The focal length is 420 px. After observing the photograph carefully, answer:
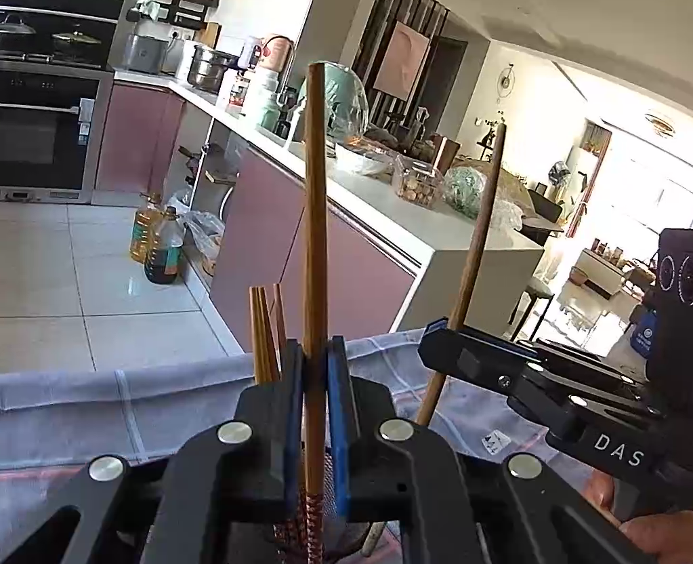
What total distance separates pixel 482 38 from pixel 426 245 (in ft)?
14.780

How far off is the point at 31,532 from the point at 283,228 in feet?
3.823

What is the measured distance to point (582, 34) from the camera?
2891 millimetres

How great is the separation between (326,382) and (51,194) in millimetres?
2451

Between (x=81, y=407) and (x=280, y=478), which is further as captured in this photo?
(x=81, y=407)

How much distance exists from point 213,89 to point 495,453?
6.679 ft

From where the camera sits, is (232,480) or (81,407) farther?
(81,407)

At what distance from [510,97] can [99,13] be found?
457.1 centimetres

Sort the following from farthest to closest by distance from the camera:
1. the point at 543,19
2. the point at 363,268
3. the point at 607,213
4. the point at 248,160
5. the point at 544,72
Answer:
the point at 607,213 > the point at 544,72 > the point at 543,19 > the point at 248,160 > the point at 363,268

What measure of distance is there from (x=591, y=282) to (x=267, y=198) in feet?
14.274

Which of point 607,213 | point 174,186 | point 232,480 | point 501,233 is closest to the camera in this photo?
point 232,480

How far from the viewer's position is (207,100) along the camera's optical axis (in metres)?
1.585

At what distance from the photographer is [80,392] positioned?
12.04 inches

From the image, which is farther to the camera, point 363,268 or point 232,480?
point 363,268

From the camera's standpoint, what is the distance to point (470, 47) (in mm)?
4109

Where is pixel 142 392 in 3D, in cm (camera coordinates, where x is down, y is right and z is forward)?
(10.6, -18.6, 34.5)

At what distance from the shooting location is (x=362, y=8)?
301.3 centimetres

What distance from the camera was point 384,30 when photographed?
10.792 ft

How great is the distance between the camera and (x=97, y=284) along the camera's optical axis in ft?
5.094

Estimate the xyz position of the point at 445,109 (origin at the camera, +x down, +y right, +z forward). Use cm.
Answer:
(-190.6, 114.3, 431.4)

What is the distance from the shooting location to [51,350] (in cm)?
115.4

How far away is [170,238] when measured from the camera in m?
1.685

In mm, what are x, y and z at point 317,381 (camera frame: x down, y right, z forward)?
(28, -8, 114)
